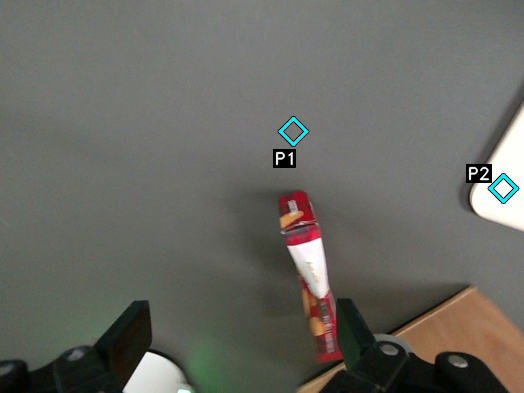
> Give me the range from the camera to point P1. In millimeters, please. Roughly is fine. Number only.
406
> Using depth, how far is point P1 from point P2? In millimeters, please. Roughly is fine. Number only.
294
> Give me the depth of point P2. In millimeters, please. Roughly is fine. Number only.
425
